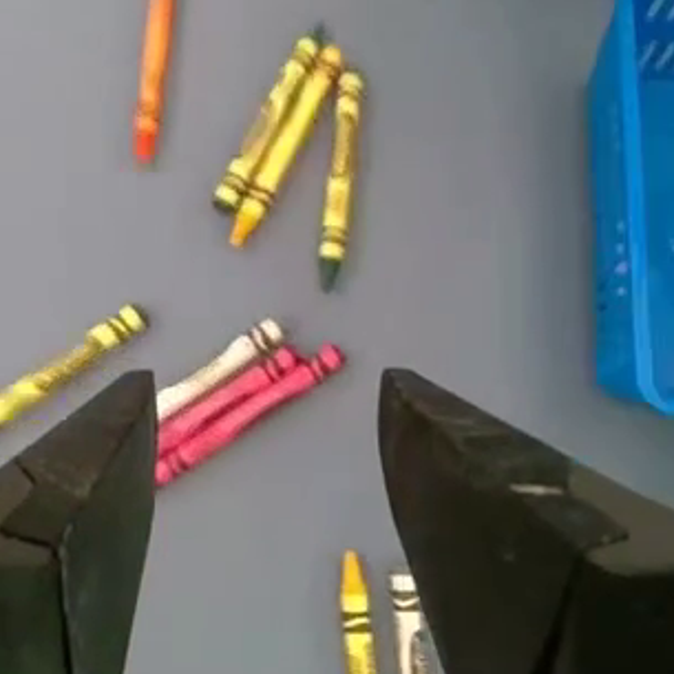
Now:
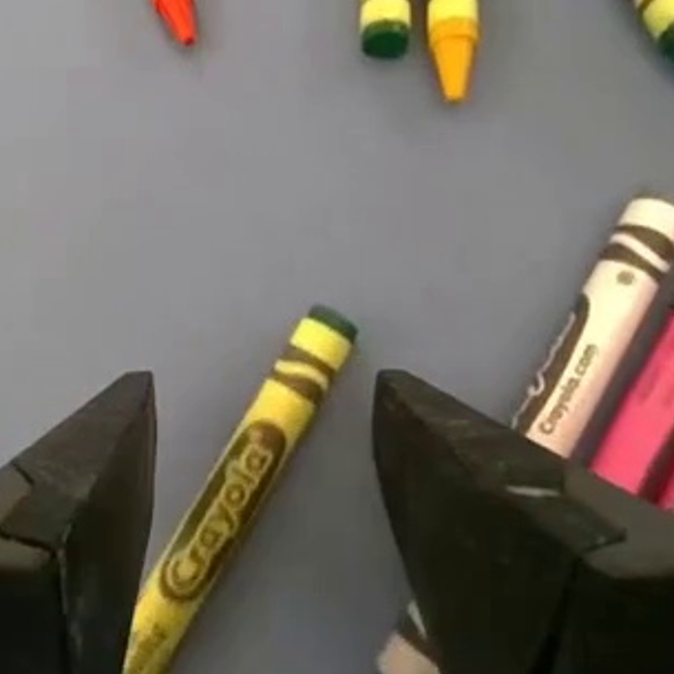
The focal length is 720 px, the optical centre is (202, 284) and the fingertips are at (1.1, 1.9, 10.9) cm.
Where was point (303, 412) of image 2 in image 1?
[112, 341]
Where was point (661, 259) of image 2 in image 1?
[263, 344]
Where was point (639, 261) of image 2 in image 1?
[255, 341]
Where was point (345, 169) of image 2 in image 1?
[179, 252]
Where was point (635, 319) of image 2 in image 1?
[242, 361]
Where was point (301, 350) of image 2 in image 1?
[121, 317]
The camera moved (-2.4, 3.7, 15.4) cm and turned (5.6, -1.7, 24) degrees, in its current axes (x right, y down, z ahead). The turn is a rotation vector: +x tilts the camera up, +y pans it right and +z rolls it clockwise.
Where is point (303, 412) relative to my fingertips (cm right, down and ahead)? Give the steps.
Match in image 1: (112, 341)
Lens distortion: small
Without the rotation = (112, 341) rotated by (-5.6, 1.7, -24) degrees = (178, 438)
Shift in x = 178 − 303 = -125 px
Pixels from centre = 178 − 202 = -24 px
Depth = (focal length × move right − pixels from centre × move ahead) / shift = (720 × (-2.4) − (-24) × 15.4) / (-125) = (-1728 − (-369.6)) / (-125) = -1358.4 / (-125) = 10.9 cm
Right of the camera = (x − centre x) × depth / focal length = (303 − 202) × 10.9 / 720 = 1.5 cm
Down from the camera = (y − centre y) × depth / focal length = (412 − 284) × 10.9 / 720 = 1.9 cm
From the fingertips = (right, down, depth) − fingertips = (1.5, 1.9, 10.9) − (1.1, 1.9, 10.9) = (0.4, 0.0, 0.0) cm
Between the fingers? yes
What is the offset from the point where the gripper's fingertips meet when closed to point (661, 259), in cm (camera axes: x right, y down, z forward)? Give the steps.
Match in image 1: (263, 344)
Lens distortion: small
Without the rotation = (263, 344) rotated by (-5.6, 1.7, -24) degrees = (319, 379)
Shift in x = 319 − 661 = -342 px
Pixels from centre = 319 − 202 = 117 px
Depth = (focal length × move right − pixels from centre × move ahead) / shift = (720 × (-2.4) − 117 × 15.4) / (-342) = (-1728 − 1801.8) / (-342) = -3529.8 / (-342) = 10.3 cm
Right of the camera = (x − centre x) × depth / focal length = (661 − 202) × 10.3 / 720 = 6.6 cm
Down from the camera = (y − centre y) × depth / focal length = (259 − 284) × 10.3 / 720 = -0.4 cm
From the fingertips = (right, down, depth) − fingertips = (6.6, -0.4, 10.3) − (1.1, 1.9, 10.9) = (5.5, -2.3, -0.6) cm
Between the fingers? no
